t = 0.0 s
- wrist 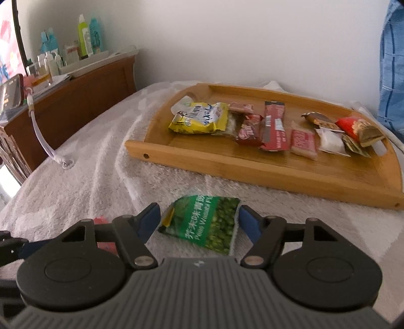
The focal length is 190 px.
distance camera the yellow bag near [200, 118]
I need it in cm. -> 24.4 cm
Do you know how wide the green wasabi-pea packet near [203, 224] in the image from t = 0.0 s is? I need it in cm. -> 4.1 cm
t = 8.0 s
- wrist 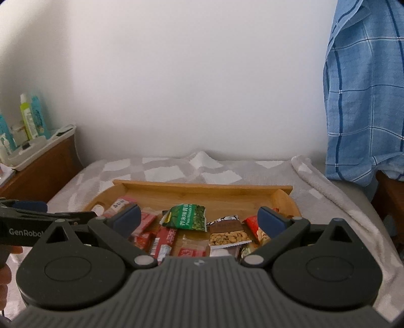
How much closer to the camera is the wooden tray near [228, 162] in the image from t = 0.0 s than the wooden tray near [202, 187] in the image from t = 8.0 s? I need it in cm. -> 17.0 cm
